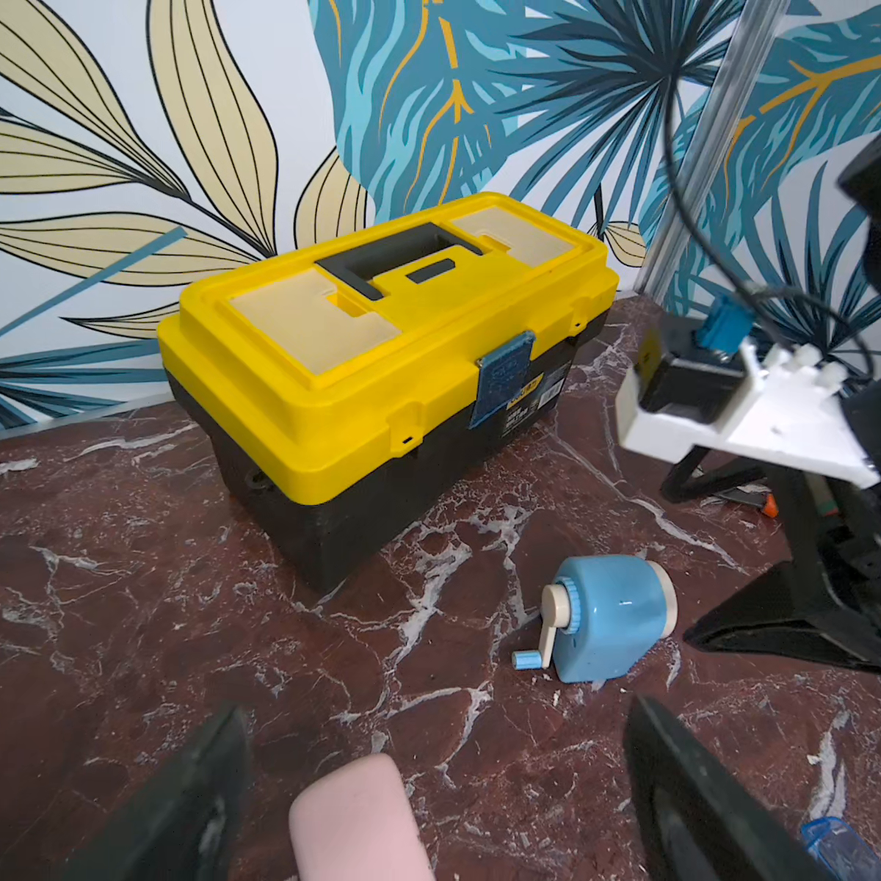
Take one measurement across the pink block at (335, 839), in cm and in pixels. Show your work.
Real size ≈ 5.3 cm
Opposite edges: (294, 853), (411, 814)
Apparent size = sqrt((411 - 294)^2 + (853 - 814)^2) = 123 px
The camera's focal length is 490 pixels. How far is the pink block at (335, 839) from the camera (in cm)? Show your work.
Distance from the camera = focal length * real size / apparent size = 490 * 5.3 / 123 = 21.1 cm
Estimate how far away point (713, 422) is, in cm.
18.9
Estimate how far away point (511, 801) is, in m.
0.305
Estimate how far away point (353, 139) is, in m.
0.476
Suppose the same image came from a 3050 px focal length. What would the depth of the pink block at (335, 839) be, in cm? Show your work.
Distance from the camera = focal length * real size / apparent size = 3050 * 5.3 / 123 = 131.4 cm
